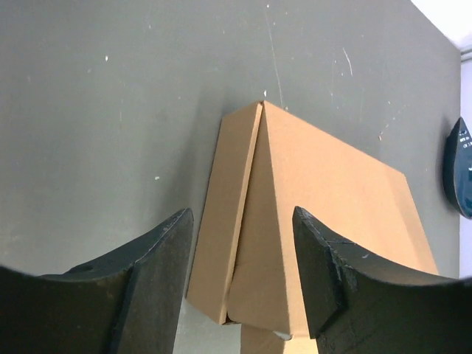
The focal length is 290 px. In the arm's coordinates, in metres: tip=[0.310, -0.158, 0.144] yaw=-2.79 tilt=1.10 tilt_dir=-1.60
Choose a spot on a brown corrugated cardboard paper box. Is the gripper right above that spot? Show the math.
Brown corrugated cardboard paper box: pixel (276, 164)
Spot straight below the gripper: (156, 211)
Offset right in the image ≈ 0.062 m
Offset up in the image ≈ 0.037 m
Image right, in the arm's axes = (cos(yaw), sin(yaw)) = (cos(-2.79), sin(-2.79)) = (-0.939, -0.344)
Image up, in the arm's axes = (-sin(yaw), cos(yaw)) = (0.344, -0.939)
Move = offset right * image right + offset up * image up = 0.062 * (-0.939, -0.344) + 0.037 * (0.344, -0.939) = (-0.045, -0.056) m
Target = tip + move = (0.310, -0.158) + (-0.045, -0.056) = (0.265, -0.214) m
Distance to move = sqrt((-0.045)^2 + (-0.056)^2) = 0.072 m
Lined up (within 0.02 m)? 0.072 >= 0.02, so no
